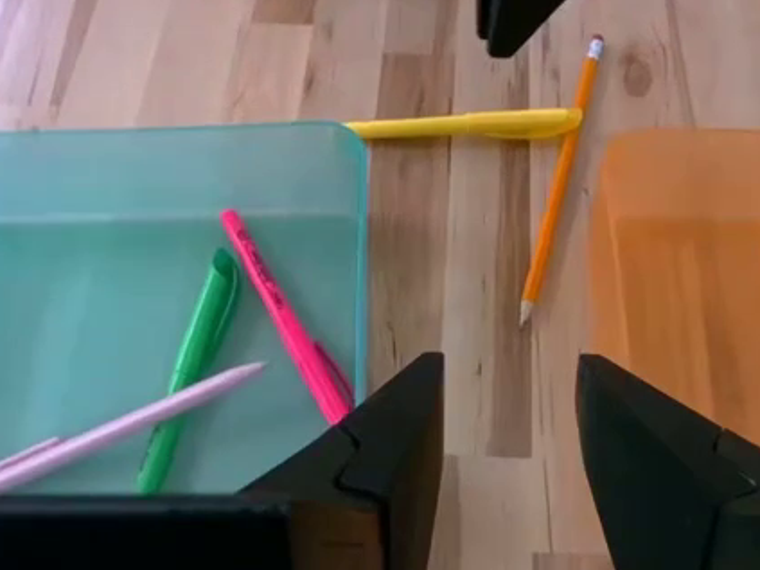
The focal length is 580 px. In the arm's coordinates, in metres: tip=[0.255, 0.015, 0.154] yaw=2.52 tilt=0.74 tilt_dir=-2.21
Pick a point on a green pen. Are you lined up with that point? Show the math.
Green pen: pixel (221, 285)
Spot straight below the gripper: (484, 465)
Error right in the picture ≈ -0.128 m
Error up in the picture ≈ 0.083 m
Picture right, in the arm's axes = (cos(yaw), sin(yaw)) = (cos(2.52), sin(2.52)) = (-0.813, 0.582)
Picture up, in the arm's axes = (-sin(yaw), cos(yaw)) = (-0.582, -0.813)
Move = error right × picture right + error up × picture up = -0.128 × (-0.813, 0.582) + 0.083 × (-0.582, -0.813) = (0.056, -0.142) m
New position = tip + move = (0.255, 0.015) + (0.056, -0.142) = (0.311, -0.127) m
Distance to move = √(0.056² + (-0.142)²) = 0.153 m
Lined up (within 0.02 m)? 0.153 ≥ 0.02, so no
